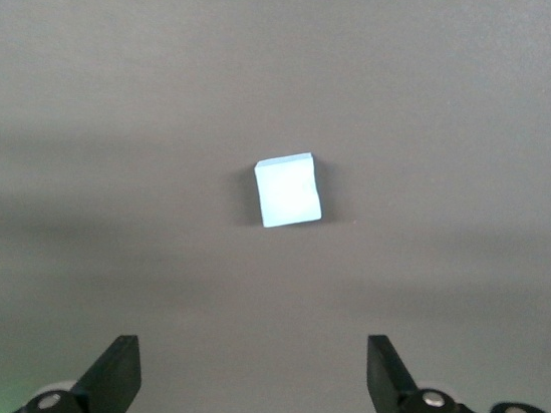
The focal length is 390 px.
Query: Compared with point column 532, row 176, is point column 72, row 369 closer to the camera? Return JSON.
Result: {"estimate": false}
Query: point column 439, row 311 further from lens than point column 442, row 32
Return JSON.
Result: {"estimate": true}
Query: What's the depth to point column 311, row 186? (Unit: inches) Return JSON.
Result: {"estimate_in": 15.1}
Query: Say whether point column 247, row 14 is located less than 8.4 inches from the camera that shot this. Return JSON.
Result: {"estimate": false}
